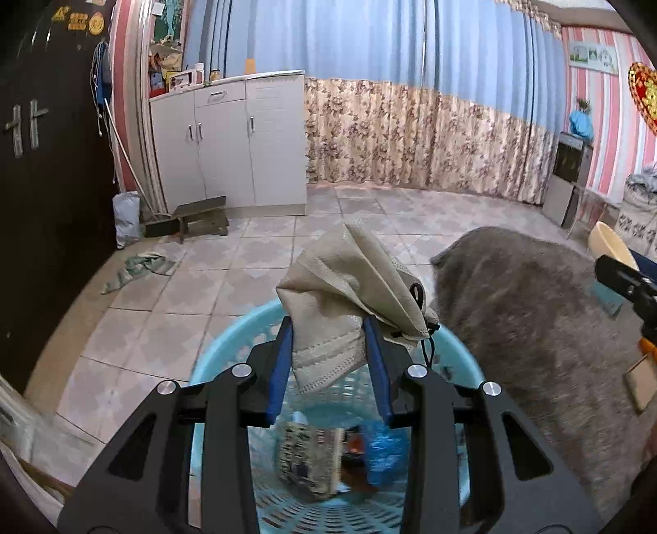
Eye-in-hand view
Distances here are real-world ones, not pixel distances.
The straight-line distance between the point at [437, 162] and the point at [172, 283] is 2.27 metres.
Measured from the camera, the point at [200, 89] is 1.09 metres away.
The distance between the camera and the point at [437, 162] comes out to 2.07 metres.
The z-distance from the camera to the point at [315, 114] is 1.81 metres.
The depth of the point at [134, 243] is 1.35 metres.
The point at [469, 150] is farther from the camera than the point at [172, 283] by 0.94 metres.
